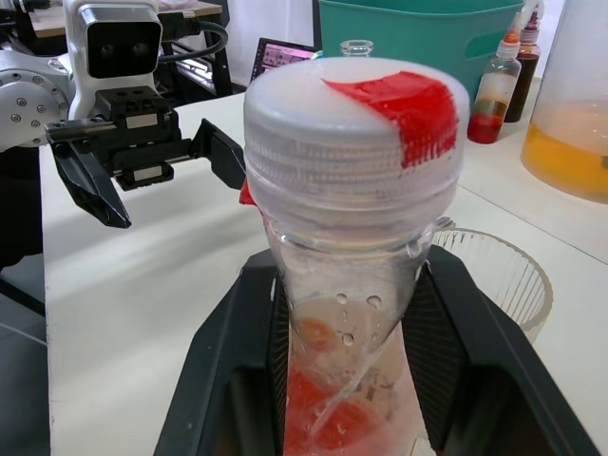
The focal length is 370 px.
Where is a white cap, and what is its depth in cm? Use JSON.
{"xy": [328, 176], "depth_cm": 5.6}
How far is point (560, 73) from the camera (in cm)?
36.6
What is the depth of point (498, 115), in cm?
48.1
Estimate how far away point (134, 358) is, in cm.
24.4
